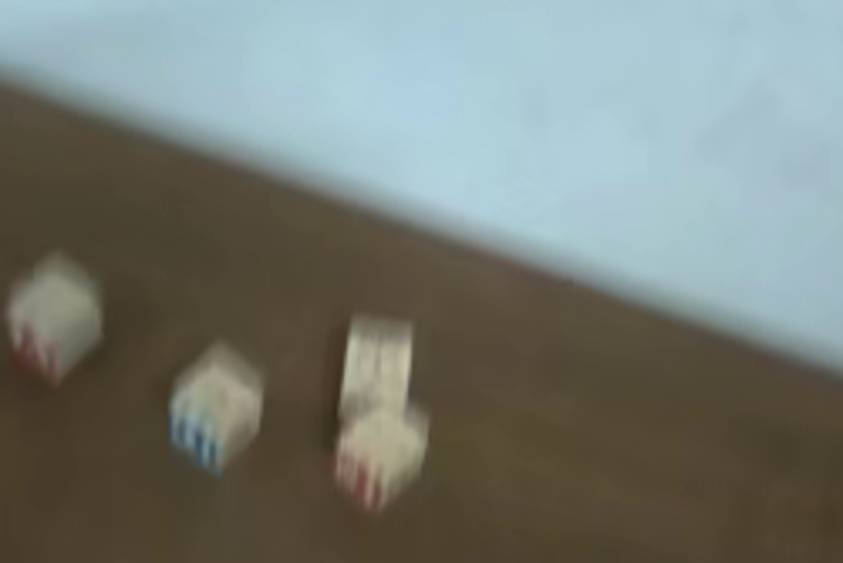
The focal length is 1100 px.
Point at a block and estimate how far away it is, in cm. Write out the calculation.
Position in the image: (55, 321)
Edge pixels: (18, 354), (92, 280)
Apparent span = √((92 - 18)² + (354 - 280)²) = 105 px
Physical span ≈ 4.8 cm
Distance = focal length × physical span / apparent span = 1100 × 4.8 / 105 = 50.3 cm
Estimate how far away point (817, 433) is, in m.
0.582
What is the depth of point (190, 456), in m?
0.503
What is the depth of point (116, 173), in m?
0.612
